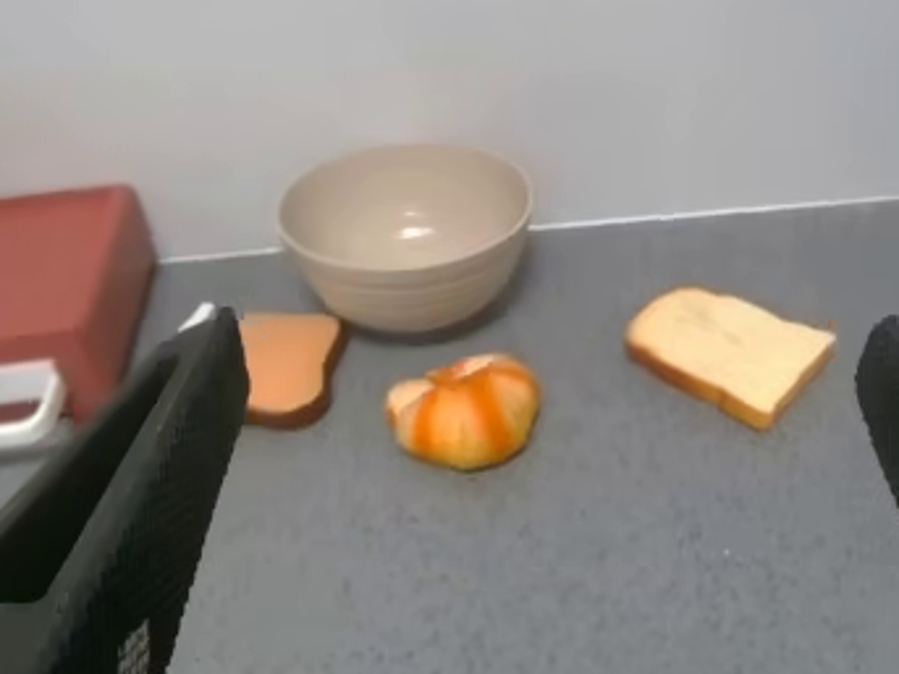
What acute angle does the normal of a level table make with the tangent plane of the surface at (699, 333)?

90 degrees

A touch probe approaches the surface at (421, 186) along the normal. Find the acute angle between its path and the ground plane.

31 degrees

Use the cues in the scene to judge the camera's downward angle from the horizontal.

38 degrees

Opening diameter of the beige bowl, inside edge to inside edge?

18.4 cm

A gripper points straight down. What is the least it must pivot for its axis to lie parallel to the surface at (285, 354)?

90 degrees

